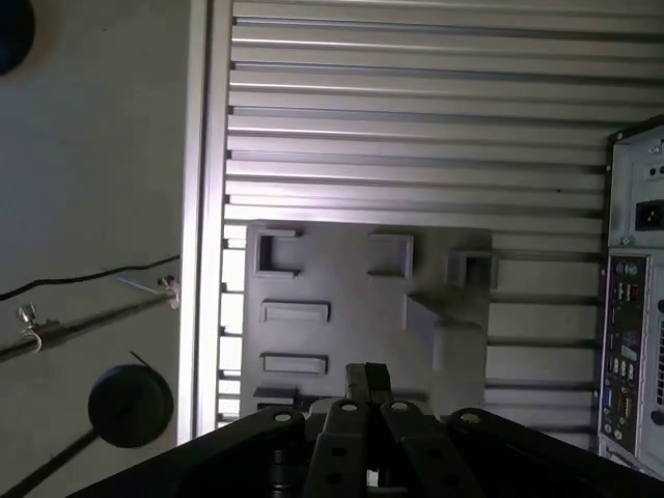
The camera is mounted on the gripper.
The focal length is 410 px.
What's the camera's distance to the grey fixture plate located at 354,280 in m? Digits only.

0.360

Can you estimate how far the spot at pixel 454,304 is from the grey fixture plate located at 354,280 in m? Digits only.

0.092

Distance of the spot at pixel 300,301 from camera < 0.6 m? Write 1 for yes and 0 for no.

1

